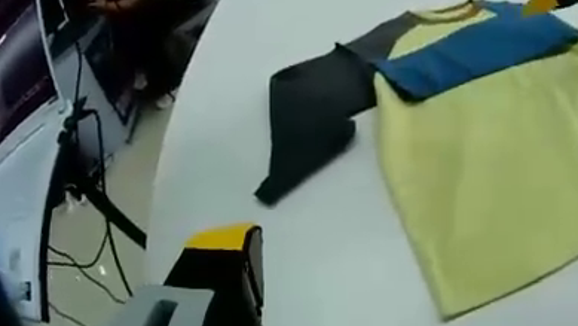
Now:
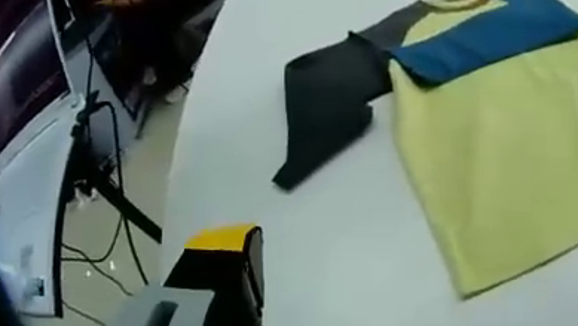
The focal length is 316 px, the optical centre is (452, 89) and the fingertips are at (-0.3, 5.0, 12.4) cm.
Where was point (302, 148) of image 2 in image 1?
[284, 161]
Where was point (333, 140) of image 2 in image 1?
[316, 155]
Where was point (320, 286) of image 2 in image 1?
[302, 302]
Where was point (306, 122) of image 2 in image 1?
[290, 135]
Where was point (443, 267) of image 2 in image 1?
[424, 286]
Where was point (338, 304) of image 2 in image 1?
[320, 321]
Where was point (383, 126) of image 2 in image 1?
[366, 142]
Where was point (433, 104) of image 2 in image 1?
[417, 120]
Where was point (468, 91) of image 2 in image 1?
[454, 106]
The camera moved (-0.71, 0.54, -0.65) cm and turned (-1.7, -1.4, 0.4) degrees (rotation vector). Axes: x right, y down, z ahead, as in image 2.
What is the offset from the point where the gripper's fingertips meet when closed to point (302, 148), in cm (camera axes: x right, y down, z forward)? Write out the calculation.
In image 1: (284, 161)
Lens distortion: too large to triangulate
Depth ≈ 28.5 cm
Right of the camera ≈ -15.0 cm
Down from the camera ≈ 5.8 cm
Offset = (right, down, depth) - fingertips = (-15.0, 5.8, 28.5) - (-0.3, 5.0, 12.4) = (-14.7, 0.8, 16.1) cm
Between the fingers? no
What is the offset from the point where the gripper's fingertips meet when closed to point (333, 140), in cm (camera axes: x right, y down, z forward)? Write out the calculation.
In image 1: (316, 155)
Lens distortion: too large to triangulate
Depth ≈ 29.1 cm
Right of the camera ≈ -11.7 cm
Down from the camera ≈ 5.0 cm
Offset = (right, down, depth) - fingertips = (-11.7, 5.0, 29.1) - (-0.3, 5.0, 12.4) = (-11.4, 0.0, 16.7) cm
Between the fingers? no
